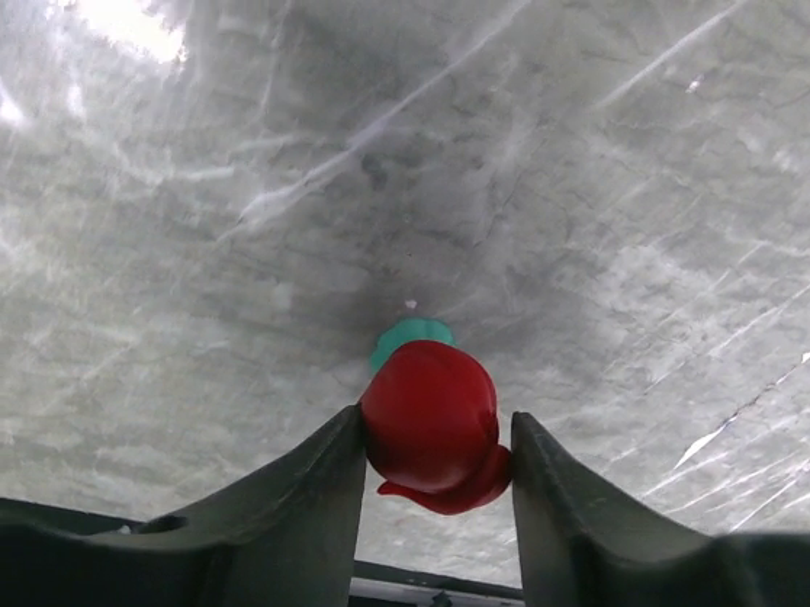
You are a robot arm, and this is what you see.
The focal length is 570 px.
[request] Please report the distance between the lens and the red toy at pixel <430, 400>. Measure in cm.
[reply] The depth is 13.0cm.
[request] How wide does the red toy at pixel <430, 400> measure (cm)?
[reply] My estimate is 3.1cm.
